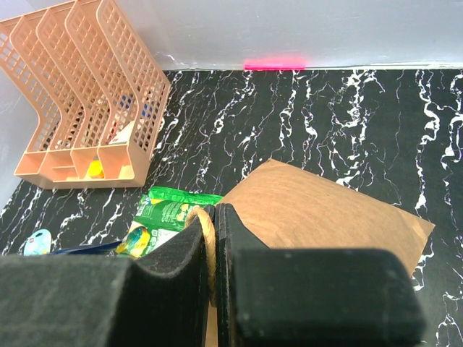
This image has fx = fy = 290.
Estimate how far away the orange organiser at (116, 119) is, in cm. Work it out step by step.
Physical span ≈ 36.6 cm
Edges: (24, 95), (168, 91)
Span in pixels = sqrt((168 - 24)^2 + (95 - 91)^2) = 144 px
Distance = focal length * physical span / span in pixels = 290 * 36.6 / 144 = 73.7 cm
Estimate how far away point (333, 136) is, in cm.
57.6
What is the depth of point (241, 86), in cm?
71.9
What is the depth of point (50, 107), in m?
0.78
